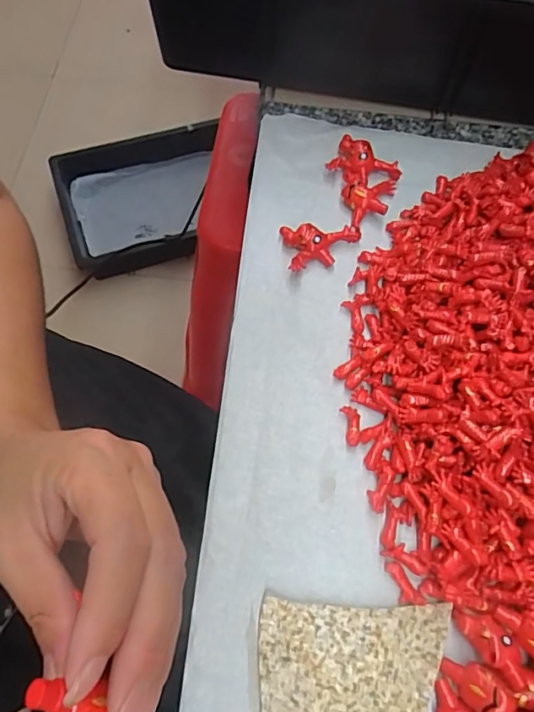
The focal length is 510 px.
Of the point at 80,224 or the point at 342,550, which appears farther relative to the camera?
the point at 80,224

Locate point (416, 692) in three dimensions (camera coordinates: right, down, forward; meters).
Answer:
(0.065, 0.146, 0.222)

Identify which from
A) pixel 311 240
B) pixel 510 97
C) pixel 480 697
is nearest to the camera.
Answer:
pixel 480 697

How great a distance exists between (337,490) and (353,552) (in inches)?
1.20

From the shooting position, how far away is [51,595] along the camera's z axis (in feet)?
0.533

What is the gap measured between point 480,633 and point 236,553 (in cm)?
11.5

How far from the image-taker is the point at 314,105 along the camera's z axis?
1.209 feet

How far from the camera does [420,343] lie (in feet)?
0.916

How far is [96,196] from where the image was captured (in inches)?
47.79

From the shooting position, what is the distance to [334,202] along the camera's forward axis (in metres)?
0.336

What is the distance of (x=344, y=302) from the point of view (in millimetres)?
306

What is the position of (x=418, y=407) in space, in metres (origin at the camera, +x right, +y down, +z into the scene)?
(0.079, 0.026, 0.263)

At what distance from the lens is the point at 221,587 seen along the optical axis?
0.241m

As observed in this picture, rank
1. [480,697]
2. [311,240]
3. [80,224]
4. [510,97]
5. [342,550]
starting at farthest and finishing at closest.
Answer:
[80,224] > [510,97] > [311,240] > [342,550] > [480,697]

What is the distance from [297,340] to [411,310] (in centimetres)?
6.7

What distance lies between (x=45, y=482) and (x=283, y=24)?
402mm

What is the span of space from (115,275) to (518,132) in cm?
93.6

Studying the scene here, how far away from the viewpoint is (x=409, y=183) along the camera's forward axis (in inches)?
13.54

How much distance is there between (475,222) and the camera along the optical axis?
303mm

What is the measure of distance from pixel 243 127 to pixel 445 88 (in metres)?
0.370

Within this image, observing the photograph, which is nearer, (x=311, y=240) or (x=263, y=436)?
(x=263, y=436)

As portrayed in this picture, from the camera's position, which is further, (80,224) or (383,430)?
(80,224)

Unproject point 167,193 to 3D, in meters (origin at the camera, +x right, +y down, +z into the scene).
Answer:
(-0.243, -0.397, 1.245)
